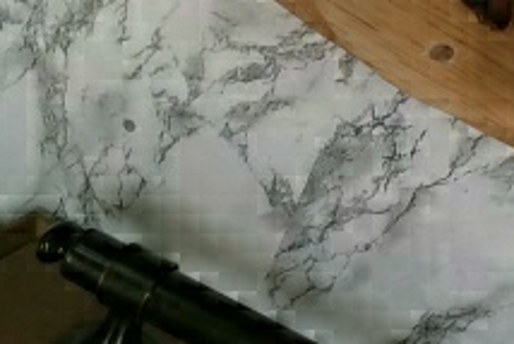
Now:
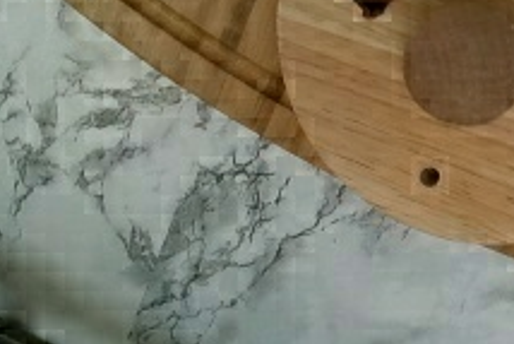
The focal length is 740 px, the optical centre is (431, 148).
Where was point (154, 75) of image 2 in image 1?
[300, 32]
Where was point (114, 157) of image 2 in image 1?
[258, 109]
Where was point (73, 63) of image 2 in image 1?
[221, 20]
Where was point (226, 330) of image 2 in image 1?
[360, 273]
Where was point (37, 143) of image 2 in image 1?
[183, 95]
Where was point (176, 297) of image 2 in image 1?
[313, 241]
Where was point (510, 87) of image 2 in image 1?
moved
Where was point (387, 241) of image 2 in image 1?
out of view
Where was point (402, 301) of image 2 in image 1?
out of view
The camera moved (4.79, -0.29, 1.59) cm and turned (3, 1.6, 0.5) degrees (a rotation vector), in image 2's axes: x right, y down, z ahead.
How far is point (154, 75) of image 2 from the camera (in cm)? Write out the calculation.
Match in image 1: (300, 32)
Lens distortion: small
Corrected for the turn = (300, 32) rotated by (-3, -1.6, -0.5) degrees = (279, 72)
Shift in x = 279 − 154 = 125 px
Pixels from centre = 279 − 431 = -152 px
Depth = (focal length × move right − pixels from centre × move ahead) / shift = (740 × 4.79 − (-152) × 1.59) / 125 = (3544.6 − (-241.68)) / 125 = 3786.28 / 125 = 30.3 cm
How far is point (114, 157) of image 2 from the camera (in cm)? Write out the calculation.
Match in image 1: (258, 109)
Lens distortion: small
Corrected for the turn = (258, 109) rotated by (-3, -1.6, -0.5) degrees = (236, 149)
Shift in x = 236 − 114 = 122 px
Pixels from centre = 236 − 431 = -195 px
Depth = (focal length × move right − pixels from centre × move ahead) / shift = (740 × 4.79 − (-195) × 1.59) / 122 = (3544.6 − (-310.05)) / 122 = 3854.65 / 122 = 31.6 cm
